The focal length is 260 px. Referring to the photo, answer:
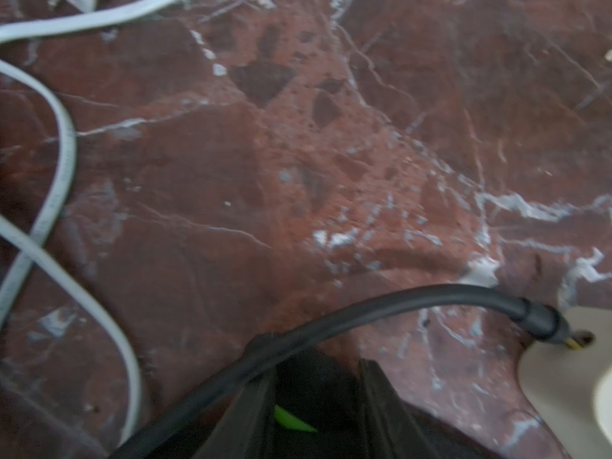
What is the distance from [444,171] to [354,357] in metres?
0.087

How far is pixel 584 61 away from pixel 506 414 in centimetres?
16.9

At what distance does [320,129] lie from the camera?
0.120 m

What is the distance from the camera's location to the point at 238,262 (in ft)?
0.357

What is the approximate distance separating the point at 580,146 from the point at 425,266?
10.0 cm

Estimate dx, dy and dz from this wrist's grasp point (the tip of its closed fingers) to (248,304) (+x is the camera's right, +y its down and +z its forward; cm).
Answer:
(-2.7, -2.1, 1.1)

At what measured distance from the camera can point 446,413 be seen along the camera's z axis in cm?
10.0

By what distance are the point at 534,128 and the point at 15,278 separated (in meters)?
0.235

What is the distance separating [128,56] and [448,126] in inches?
6.10

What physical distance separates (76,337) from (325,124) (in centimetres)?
13.1

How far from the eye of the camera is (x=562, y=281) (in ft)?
0.361

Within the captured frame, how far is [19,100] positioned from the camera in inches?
4.68

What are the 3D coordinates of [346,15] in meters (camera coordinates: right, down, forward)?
(0.021, -0.103, 0.131)

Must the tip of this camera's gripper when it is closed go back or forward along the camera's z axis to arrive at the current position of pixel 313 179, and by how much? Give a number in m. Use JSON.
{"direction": "forward", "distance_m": 0.020}

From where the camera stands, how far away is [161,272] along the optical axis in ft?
0.353

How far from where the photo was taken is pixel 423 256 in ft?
0.363

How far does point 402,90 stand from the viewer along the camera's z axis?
124mm

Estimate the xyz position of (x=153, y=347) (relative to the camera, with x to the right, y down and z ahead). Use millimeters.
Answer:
(-59, 43, 103)

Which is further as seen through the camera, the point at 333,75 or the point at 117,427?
the point at 333,75

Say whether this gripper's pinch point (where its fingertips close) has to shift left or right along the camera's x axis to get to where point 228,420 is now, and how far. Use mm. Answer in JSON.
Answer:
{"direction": "left", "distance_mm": 23}

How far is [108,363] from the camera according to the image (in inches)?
3.99

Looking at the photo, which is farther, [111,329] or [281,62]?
[281,62]

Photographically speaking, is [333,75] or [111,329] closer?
[111,329]

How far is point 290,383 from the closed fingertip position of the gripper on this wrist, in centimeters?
1.2

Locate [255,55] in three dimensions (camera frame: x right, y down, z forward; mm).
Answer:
(-24, -79, 126)
